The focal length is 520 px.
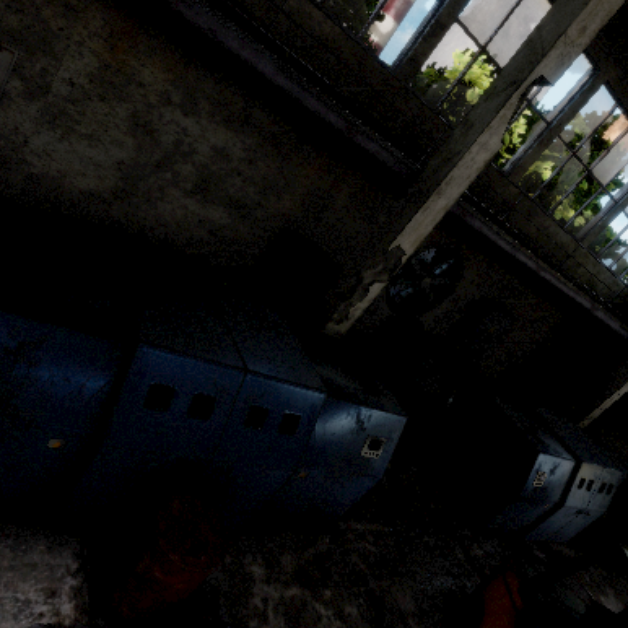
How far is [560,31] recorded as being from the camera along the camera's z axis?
6668 millimetres

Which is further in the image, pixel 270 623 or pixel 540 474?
pixel 540 474

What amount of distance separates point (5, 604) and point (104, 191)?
6521mm

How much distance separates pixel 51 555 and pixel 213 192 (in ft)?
21.9

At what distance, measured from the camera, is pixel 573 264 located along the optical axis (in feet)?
49.8

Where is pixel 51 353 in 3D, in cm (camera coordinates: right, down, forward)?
(-193, 30, 367)

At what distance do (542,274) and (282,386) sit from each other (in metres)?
7.63

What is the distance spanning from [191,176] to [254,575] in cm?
645

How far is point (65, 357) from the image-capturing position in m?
3.74

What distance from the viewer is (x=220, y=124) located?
8.62 metres

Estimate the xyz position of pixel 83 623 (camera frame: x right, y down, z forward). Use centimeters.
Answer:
(-180, 241, 388)

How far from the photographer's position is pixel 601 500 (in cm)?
1064

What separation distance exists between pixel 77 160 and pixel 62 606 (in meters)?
6.50

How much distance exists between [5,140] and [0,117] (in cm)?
33

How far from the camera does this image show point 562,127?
38.6 feet

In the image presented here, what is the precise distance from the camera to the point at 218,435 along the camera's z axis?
464cm

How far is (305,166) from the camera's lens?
32.0 feet

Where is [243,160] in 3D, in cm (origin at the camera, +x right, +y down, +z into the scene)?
(-129, -269, 917)

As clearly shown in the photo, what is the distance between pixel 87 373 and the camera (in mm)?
3860
